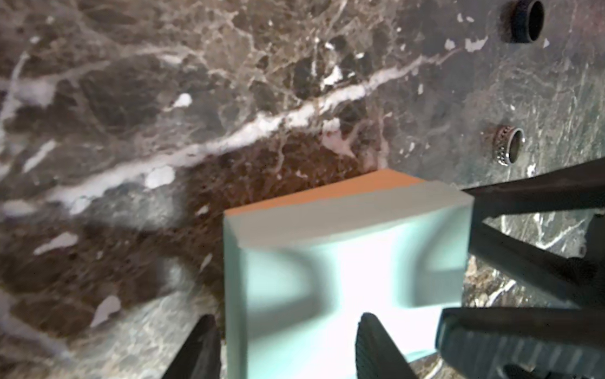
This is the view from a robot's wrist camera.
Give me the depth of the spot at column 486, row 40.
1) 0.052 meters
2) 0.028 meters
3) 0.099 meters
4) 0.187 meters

4)

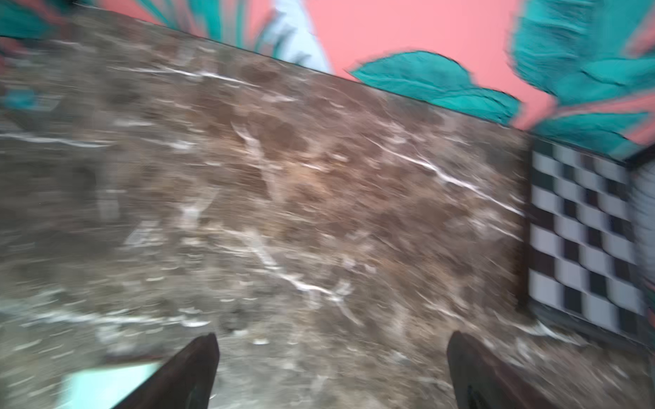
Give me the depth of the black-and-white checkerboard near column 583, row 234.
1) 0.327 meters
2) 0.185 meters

1)

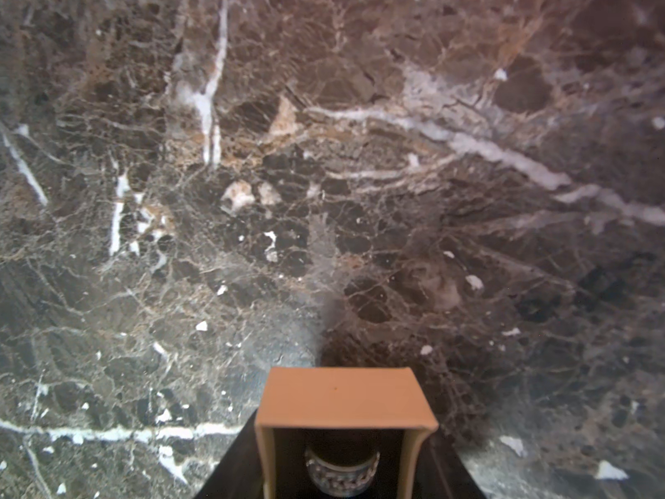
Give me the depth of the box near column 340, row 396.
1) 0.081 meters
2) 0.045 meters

1)

